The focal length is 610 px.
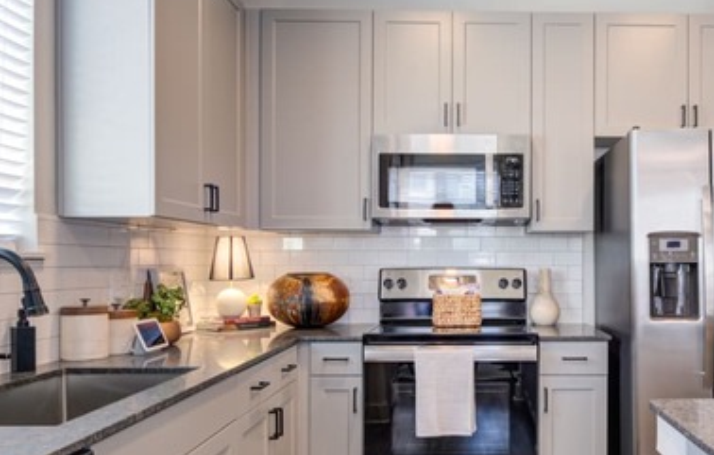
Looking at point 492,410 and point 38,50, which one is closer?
point 38,50

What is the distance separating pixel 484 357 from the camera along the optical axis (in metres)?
2.58

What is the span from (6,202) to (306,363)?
132 cm

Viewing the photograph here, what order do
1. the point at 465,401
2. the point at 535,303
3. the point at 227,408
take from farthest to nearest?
1. the point at 535,303
2. the point at 465,401
3. the point at 227,408

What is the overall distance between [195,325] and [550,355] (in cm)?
168

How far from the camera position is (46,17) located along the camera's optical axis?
6.91 feet

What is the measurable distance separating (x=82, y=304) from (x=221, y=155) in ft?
2.83

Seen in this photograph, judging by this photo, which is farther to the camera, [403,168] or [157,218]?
[403,168]

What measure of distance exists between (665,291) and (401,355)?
1170 mm

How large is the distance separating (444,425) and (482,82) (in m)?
1.65

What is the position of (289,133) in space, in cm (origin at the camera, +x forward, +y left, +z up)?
(309, 32, 46)

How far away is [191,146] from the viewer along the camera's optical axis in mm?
2392

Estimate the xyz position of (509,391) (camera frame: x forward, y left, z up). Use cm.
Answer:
(260, -68, -73)

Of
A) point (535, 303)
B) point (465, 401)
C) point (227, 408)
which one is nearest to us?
point (227, 408)

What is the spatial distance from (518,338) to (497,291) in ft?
1.83

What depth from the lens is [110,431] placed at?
125cm

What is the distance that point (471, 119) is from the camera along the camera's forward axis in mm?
2995

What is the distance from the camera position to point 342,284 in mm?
3188

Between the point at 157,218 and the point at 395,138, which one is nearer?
the point at 157,218

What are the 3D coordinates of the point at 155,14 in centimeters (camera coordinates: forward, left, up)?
(213, 65, 70)

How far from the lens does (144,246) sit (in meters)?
2.69

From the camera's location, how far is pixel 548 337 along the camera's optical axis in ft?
8.64

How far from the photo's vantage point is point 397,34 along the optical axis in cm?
305
